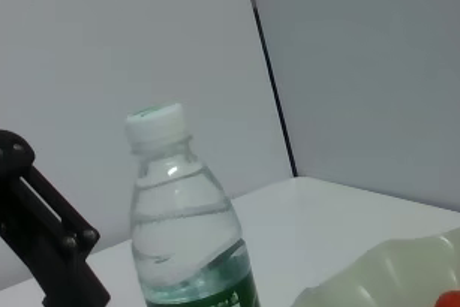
Query: which way does the bottle move in the image to get to the white cap at (155, 128), up or down?
Result: up
Query: At a 4 cm opening, is the white cap at (155, 128) too wide for the gripper fingers?
Result: nope
Query: left or right: which way must the white cap at (155, 128) shift to be centred horizontally in the frame?
Result: right
